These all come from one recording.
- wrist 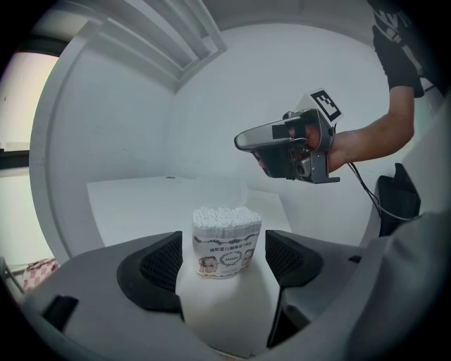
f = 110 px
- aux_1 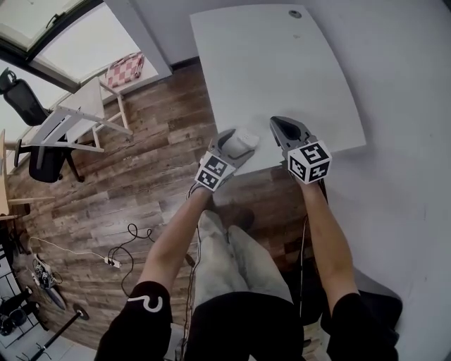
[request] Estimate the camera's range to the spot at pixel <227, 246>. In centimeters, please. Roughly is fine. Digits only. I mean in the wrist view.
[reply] 8
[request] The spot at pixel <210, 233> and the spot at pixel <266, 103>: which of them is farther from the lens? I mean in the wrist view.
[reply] spot at pixel <266, 103>
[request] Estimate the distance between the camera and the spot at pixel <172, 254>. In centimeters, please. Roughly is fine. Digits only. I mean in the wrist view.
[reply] 6
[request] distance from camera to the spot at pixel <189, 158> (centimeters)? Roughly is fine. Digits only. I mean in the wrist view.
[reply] 83
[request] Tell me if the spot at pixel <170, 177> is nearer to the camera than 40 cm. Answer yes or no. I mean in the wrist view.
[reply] no
